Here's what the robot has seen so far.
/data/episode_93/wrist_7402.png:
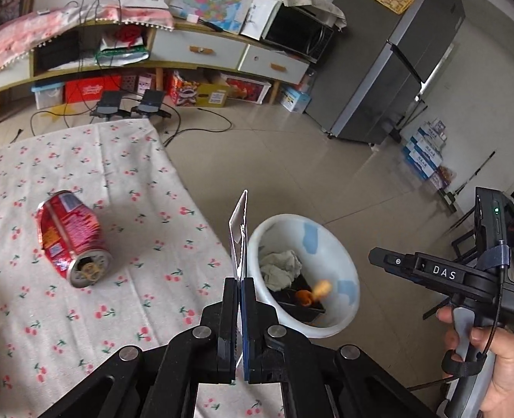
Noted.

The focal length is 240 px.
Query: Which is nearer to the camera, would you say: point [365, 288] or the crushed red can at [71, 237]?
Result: crushed red can at [71, 237]
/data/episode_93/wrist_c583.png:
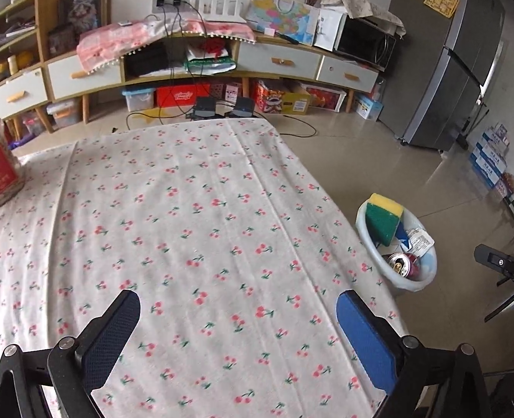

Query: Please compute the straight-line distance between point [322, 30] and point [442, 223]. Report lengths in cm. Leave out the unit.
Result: 128.4
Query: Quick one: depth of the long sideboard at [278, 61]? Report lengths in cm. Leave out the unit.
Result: 107.7
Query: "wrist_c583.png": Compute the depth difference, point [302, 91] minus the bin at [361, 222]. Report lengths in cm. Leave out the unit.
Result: 94.7
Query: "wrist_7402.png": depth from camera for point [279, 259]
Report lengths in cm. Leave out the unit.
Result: 37.8
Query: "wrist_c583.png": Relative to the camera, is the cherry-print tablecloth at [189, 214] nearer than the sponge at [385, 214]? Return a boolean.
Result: True
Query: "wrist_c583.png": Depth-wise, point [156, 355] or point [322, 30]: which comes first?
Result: point [156, 355]
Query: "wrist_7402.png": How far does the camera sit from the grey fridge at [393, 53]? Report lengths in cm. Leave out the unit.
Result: 108.0
